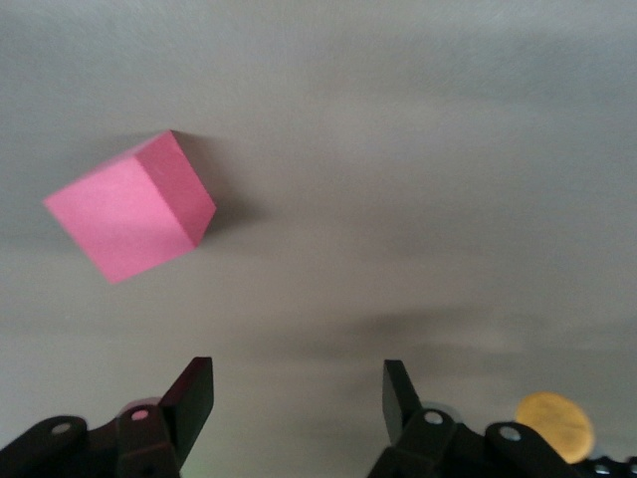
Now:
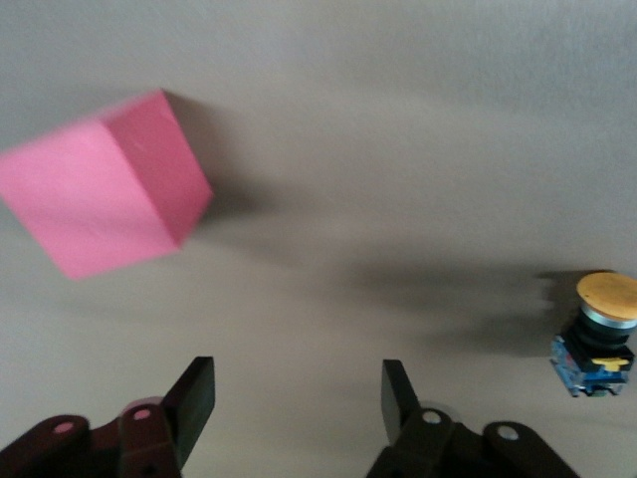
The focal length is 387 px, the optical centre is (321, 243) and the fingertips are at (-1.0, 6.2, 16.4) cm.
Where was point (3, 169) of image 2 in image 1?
[61, 200]
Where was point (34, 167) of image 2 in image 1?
[84, 196]
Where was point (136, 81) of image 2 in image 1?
[149, 126]
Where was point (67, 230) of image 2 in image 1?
[108, 242]
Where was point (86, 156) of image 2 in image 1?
[122, 183]
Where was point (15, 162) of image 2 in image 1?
[70, 194]
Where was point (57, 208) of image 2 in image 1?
[101, 226]
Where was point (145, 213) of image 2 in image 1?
[168, 222]
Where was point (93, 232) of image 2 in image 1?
[128, 241]
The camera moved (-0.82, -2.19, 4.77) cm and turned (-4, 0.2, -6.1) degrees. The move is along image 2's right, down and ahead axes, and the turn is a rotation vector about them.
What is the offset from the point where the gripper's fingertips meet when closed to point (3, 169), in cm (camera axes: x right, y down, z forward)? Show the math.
Match in image 1: (61, 200)
Lens distortion: small
With the camera's turn undone = (61, 200) rotated by (4, -0.2, 6.1) degrees = (63, 144)
Shift in x = 63 - 3 = 60 px
Pixels from centre = 63 - 321 = -258 px
Depth = (focal length * move right - pixels from centre * move ahead) / shift = (387 * (-0.82) - (-258) * 4.77) / 60 = (-317.34 - (-1230.66)) / 60 = 913.32 / 60 = 15.2 cm
Right of the camera = (x - centre x) * depth / focal length = (3 - 321) * 15.2 / 387 = -12.5 cm
Down from the camera = (y - centre y) * depth / focal length = (169 - 243) * 15.2 / 387 = -2.9 cm
Offset = (right, down, depth) - fingertips = (-12.5, -2.9, 15.2) - (-1.0, 6.2, 16.4) = (-11.5, -9.1, -1.2) cm
Between the fingers? no
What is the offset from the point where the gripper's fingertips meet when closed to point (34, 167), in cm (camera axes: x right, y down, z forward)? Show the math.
Match in image 1: (84, 196)
Lens distortion: small
With the camera's turn undone = (84, 196) rotated by (4, -0.2, 6.1) degrees = (87, 143)
Shift in x = 87 - 34 = 53 px
Pixels from centre = 87 - 321 = -234 px
Depth = (focal length * move right - pixels from centre * move ahead) / shift = (387 * (-0.82) - (-234) * 4.77) / 53 = (-317.34 - (-1116.18)) / 53 = 798.84 / 53 = 15.1 cm
Right of the camera = (x - centre x) * depth / focal length = (34 - 321) * 15.1 / 387 = -11.2 cm
Down from the camera = (y - centre y) * depth / focal length = (167 - 243) * 15.1 / 387 = -3.0 cm
Offset = (right, down, depth) - fingertips = (-11.2, -3.0, 15.1) - (-1.0, 6.2, 16.4) = (-10.2, -9.2, -1.3) cm
Between the fingers? no
